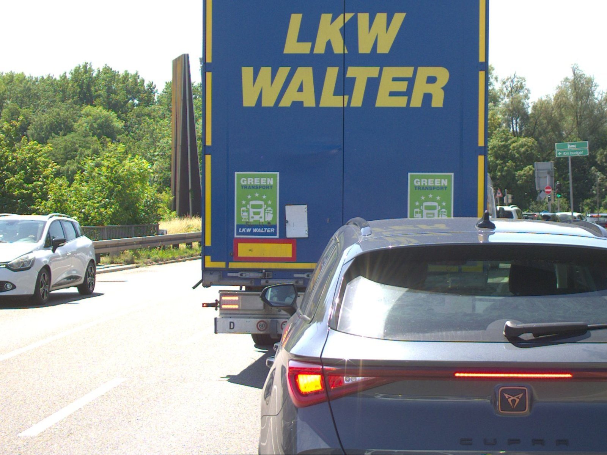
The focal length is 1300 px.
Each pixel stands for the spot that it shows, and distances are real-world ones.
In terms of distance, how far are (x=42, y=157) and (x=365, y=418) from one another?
1736 inches

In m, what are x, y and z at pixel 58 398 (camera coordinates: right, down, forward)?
(-1.95, 1.35, 10.34)

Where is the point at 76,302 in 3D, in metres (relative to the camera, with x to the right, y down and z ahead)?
(-3.70, 1.22, 21.14)

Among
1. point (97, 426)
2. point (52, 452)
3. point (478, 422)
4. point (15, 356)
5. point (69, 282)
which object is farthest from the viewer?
point (69, 282)

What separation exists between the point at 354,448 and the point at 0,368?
28.8 ft

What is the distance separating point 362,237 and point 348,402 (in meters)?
1.24

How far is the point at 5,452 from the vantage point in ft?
26.4

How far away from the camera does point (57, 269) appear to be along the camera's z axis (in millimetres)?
21051

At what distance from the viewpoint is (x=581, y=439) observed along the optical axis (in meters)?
4.16

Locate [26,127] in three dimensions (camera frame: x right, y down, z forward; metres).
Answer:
(-10.26, -3.66, 48.13)

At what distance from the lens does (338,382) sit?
169 inches

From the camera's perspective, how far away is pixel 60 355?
13.6 m

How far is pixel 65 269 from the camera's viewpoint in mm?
21501

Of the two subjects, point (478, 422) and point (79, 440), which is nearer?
point (478, 422)

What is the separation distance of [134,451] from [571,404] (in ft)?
14.7

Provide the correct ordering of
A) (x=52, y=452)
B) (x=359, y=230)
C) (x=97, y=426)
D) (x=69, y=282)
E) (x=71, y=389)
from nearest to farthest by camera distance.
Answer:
(x=359, y=230) → (x=52, y=452) → (x=97, y=426) → (x=71, y=389) → (x=69, y=282)

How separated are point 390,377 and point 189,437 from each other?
15.2ft

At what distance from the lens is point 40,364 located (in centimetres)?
1273

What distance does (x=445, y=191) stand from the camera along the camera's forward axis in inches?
450

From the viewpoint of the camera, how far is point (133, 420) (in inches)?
367

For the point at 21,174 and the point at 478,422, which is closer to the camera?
the point at 478,422

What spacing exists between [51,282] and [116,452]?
1311cm

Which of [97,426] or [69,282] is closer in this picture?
[97,426]
